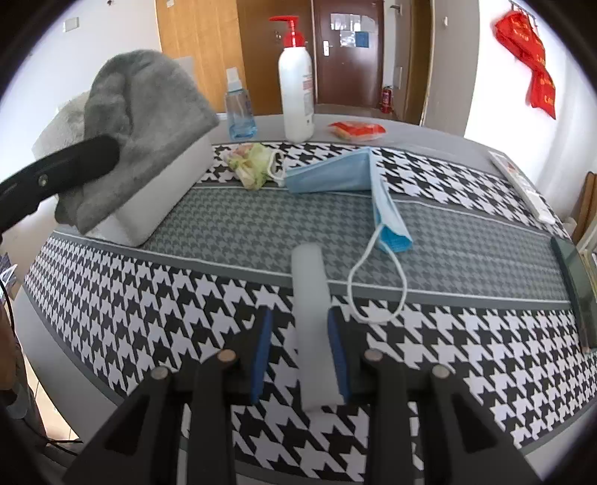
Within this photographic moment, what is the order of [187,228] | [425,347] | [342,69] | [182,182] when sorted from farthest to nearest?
1. [342,69]
2. [182,182]
3. [187,228]
4. [425,347]

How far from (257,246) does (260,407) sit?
11.9 cm

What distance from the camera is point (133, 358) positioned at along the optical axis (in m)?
0.12

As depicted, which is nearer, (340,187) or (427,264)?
(427,264)

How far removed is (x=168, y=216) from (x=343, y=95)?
3759 millimetres

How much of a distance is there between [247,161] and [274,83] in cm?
174.4

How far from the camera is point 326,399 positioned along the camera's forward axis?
0.324ft

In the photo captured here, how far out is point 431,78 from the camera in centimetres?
116.6

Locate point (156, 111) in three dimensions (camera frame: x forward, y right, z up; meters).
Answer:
(0.069, -0.061, 0.061)

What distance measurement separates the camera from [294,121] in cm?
28.0

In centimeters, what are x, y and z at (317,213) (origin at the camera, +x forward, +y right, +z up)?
(20.1, 1.6, 3.6)

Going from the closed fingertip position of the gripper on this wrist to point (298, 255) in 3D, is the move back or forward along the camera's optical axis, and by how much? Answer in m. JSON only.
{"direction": "forward", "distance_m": 0.033}

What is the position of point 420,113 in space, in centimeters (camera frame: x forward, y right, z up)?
(195.8, 137.9, 159.4)

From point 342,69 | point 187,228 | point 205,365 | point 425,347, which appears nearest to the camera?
point 205,365

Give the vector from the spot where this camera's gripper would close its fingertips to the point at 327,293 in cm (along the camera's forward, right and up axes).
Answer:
(1.1, 1.6, 1.2)

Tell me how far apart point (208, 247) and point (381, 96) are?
3743 mm

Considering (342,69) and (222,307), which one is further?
(342,69)

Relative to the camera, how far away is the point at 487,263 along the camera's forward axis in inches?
5.98

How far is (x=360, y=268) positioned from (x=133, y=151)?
0.15 meters

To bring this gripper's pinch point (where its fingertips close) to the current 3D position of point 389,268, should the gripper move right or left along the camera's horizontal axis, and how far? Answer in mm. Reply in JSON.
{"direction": "right", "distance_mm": 65}

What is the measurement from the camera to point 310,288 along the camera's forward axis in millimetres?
141

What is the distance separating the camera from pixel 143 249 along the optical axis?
18.9cm

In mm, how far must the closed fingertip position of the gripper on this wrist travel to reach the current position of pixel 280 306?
21

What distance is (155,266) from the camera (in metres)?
0.17

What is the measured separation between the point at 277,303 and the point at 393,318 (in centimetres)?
7.6

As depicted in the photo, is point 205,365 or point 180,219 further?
point 180,219

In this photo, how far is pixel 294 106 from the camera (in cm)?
26.3
